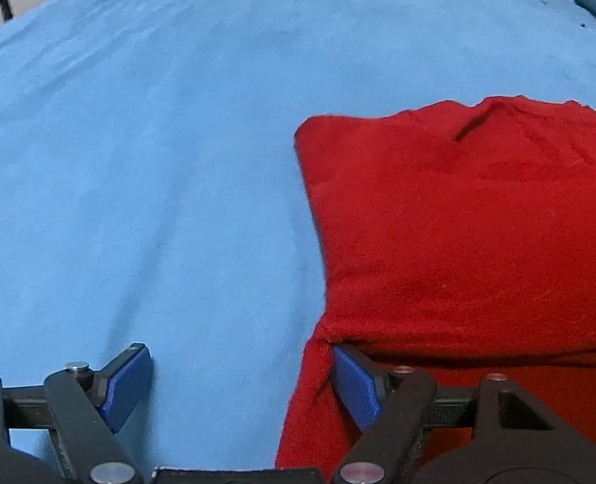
* **nearer item, the spot at (217,97) vs the spot at (537,301):** the spot at (537,301)
* **relative depth the spot at (312,203) wrt the spot at (315,378):** 7.0cm
* **the spot at (383,102)-the spot at (463,30) closer to camera:** the spot at (383,102)
* **lens-to-spot at (129,197) distance:** 21.5cm
* **3D distance between the spot at (537,301) and the spot at (315,378):** 10.2cm
* **Euclidean the spot at (383,102)–the spot at (217,97):** 12.2cm
* **3D distance between the spot at (463,30) and the spot at (312,203):** 39.9cm
